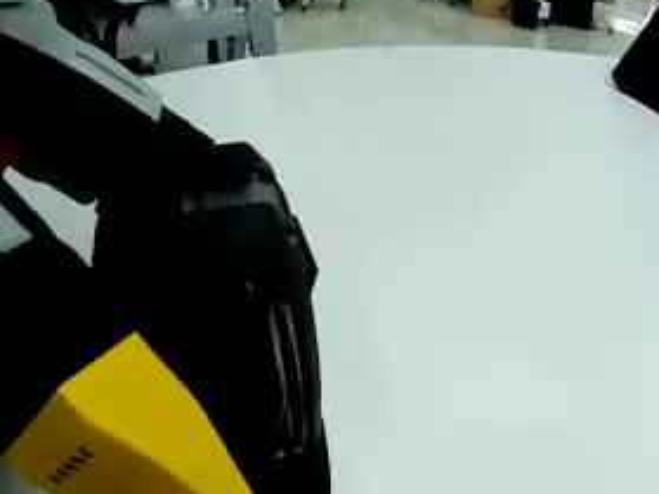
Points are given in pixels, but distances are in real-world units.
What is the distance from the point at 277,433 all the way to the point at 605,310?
6.45 inches

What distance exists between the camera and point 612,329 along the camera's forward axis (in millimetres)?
182

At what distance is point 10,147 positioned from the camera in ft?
0.381

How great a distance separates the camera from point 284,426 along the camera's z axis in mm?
90

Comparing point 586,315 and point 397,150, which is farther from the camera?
point 397,150

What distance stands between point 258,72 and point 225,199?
0.355 m

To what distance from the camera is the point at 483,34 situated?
3.320 metres

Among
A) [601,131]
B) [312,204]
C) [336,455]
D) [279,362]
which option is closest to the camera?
[279,362]

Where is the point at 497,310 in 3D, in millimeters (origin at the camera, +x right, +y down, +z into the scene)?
(67, 23, 190)

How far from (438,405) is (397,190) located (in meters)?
0.130

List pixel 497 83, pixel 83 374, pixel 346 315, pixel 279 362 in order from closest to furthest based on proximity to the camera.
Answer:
pixel 83 374, pixel 279 362, pixel 346 315, pixel 497 83

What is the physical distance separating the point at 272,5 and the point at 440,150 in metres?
0.699

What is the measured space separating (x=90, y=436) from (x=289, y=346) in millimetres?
39

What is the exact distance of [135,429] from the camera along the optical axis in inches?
2.66

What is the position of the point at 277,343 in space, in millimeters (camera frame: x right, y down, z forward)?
(-9, 17, 89)

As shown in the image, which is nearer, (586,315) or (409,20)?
(586,315)

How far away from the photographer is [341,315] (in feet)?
0.609

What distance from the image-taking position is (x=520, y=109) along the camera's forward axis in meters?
0.362

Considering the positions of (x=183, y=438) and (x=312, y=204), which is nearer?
(x=183, y=438)

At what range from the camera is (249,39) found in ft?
2.861

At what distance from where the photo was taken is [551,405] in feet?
0.504

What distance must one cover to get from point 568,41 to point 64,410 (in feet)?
14.147

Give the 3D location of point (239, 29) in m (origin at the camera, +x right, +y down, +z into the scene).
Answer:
(-0.149, -0.404, 0.852)
